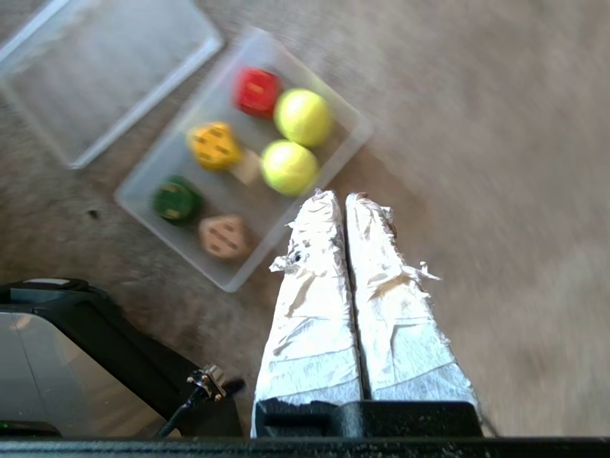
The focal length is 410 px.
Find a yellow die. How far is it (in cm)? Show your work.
Pixel: (212, 144)
Endpoints: (204, 125), (224, 169)
Span in the image = sqrt((224 - 204)**2 + (169 - 125)**2) = 48 px
Real span ~ 6.0 cm
Depth = focal length * real span / span in the image = 410 * 6.0 / 48 = 51.2 cm
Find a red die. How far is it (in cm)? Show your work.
Pixel: (257, 83)
Endpoints: (250, 115), (263, 70)
Span in the image = sqrt((263 - 250)**2 + (115 - 70)**2) = 47 px
Real span ~ 5.6 cm
Depth = focal length * real span / span in the image = 410 * 5.6 / 47 = 48.9 cm
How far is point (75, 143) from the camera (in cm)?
57.4
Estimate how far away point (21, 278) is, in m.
0.592
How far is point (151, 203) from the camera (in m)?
0.551
